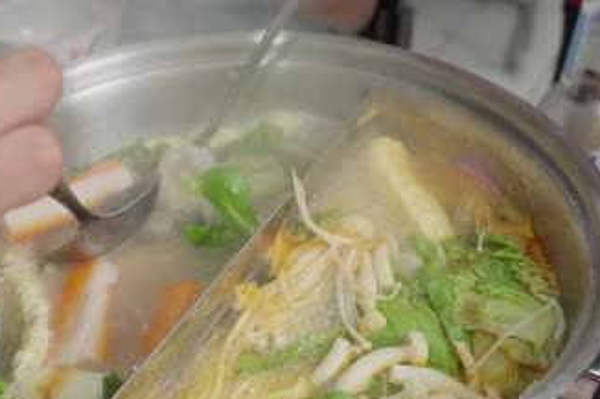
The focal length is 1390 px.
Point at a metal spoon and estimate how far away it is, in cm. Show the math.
Position in the image: (105, 221)
Endpoints: (46, 254), (157, 190)
Apparent span = √((157 - 46)² + (254 - 190)²) = 128 px
Real span ≈ 5.9 cm
Distance from the camera = focal length · real span / apparent span = 1390 · 5.9 / 128 = 64.1 cm
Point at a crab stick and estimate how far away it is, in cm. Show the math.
Position in the image: (56, 212)
Endpoints: (4, 236), (127, 171)
Apparent span = √((127 - 4)² + (236 - 171)²) = 139 px
Real span ≈ 6.5 cm
Distance from the camera = focal length · real span / apparent span = 1390 · 6.5 / 139 = 65.0 cm
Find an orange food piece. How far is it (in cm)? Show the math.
Position in the image: (85, 317)
Endpoints: (76, 366), (96, 260)
Apparent span = √((96 - 76)² + (366 - 260)²) = 108 px
Real span ≈ 4.8 cm
Distance from the camera = focal length · real span / apparent span = 1390 · 4.8 / 108 = 61.8 cm
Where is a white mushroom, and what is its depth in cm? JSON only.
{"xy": [440, 385], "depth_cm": 57.3}
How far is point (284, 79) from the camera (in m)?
0.692
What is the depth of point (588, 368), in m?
0.504
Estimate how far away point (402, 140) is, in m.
0.690
